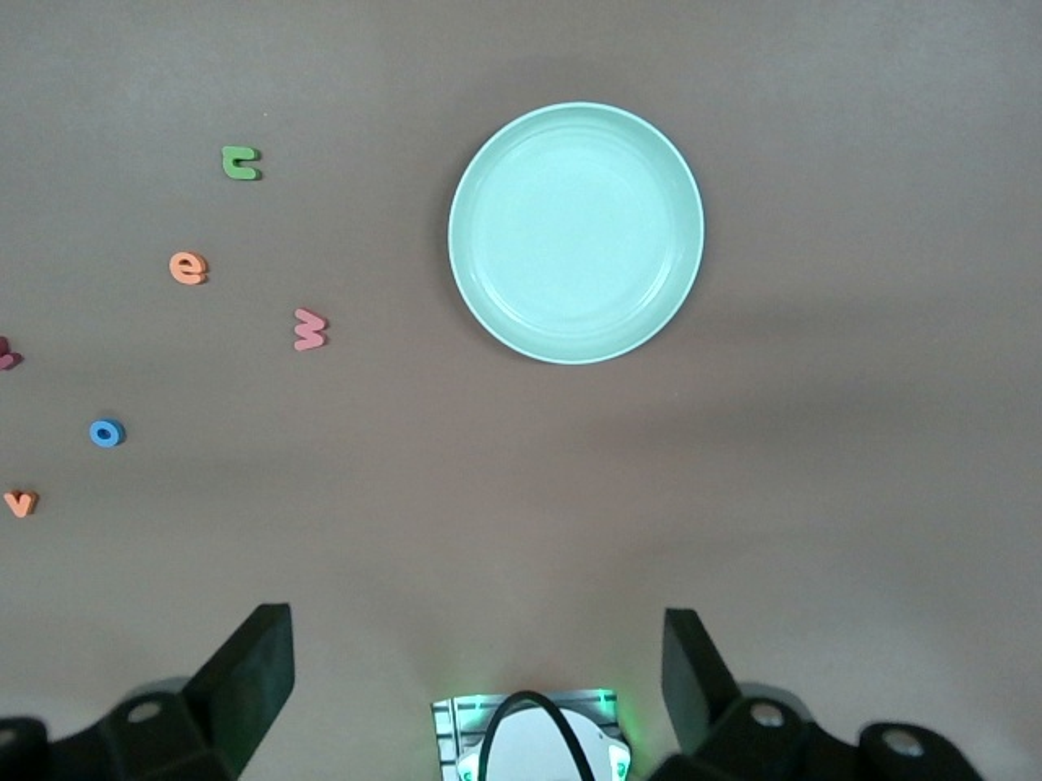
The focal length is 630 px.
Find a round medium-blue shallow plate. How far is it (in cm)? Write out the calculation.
Pixel: (577, 223)
Endpoints: (575, 103), (575, 363)
Apparent size = 363 − 103 = 260 px
Actual size ≈ 19.8 cm
Distance from the camera = focal length × actual size ÷ apparent size = 630 × 19.8 ÷ 260 = 48.0 cm
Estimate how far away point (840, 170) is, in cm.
49.6
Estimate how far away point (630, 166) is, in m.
0.483
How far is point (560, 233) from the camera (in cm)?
50.2
